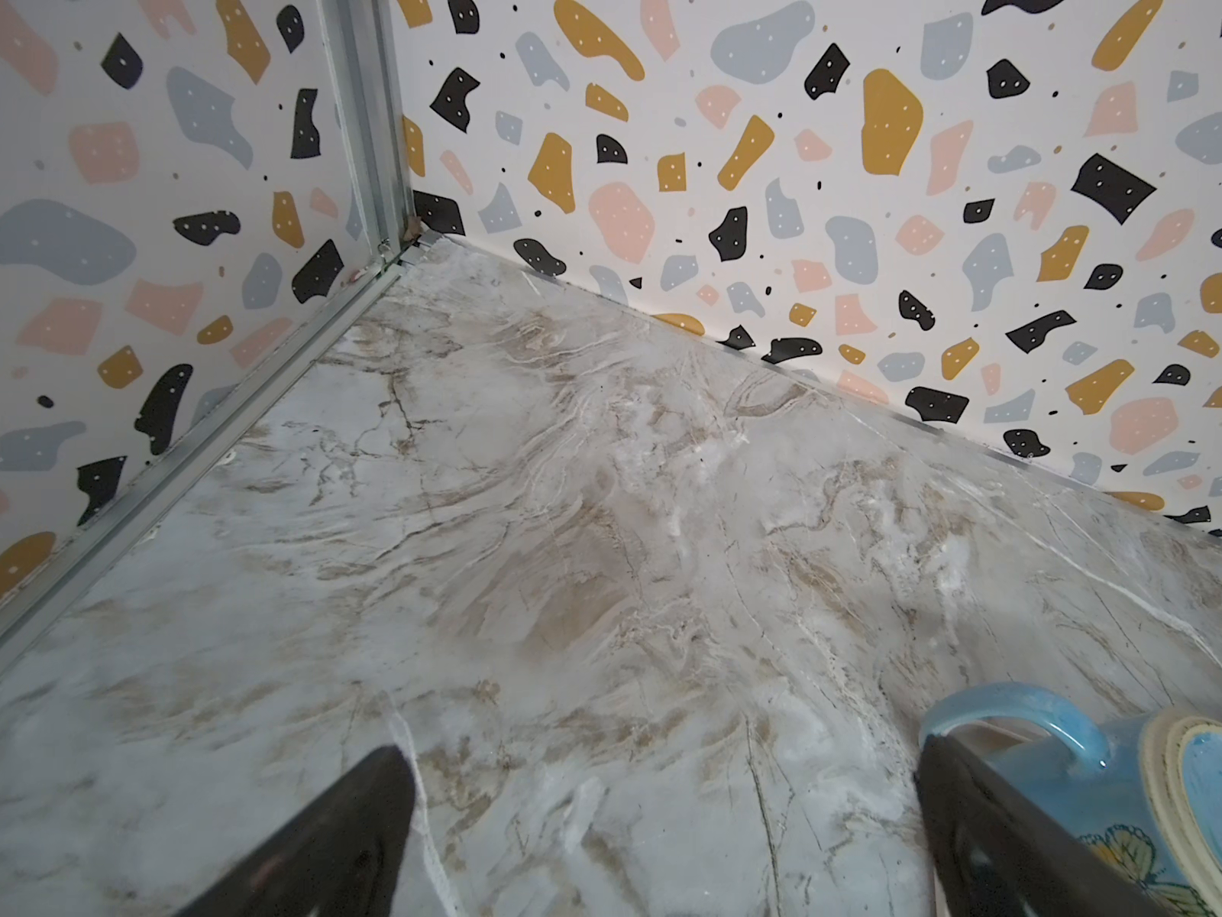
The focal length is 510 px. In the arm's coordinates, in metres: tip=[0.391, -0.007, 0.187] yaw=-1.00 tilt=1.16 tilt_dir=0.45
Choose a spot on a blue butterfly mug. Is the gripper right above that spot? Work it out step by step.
Blue butterfly mug: at (1214, 795)
Spot straight below the gripper: (565, 857)
Error right in the picture ≈ 0.235 m
Error up in the picture ≈ 0.013 m
Picture right, in the arm's axes = (cos(yaw), sin(yaw)) = (cos(-1.00), sin(-1.00)) = (0.540, -0.841)
Picture up, in the arm's axes = (-sin(yaw), cos(yaw)) = (0.841, 0.540)
Move = error right × picture right + error up × picture up = 0.235 × (0.540, -0.841) + 0.013 × (0.841, 0.540) = (0.138, -0.191) m
Goal = tip + move = (0.391, -0.007) + (0.138, -0.191) = (0.529, -0.198) m
Distance to move = √(0.138² + (-0.191)²) = 0.236 m
Lined up (within 0.02 m)? 0.236 ≥ 0.02, so no
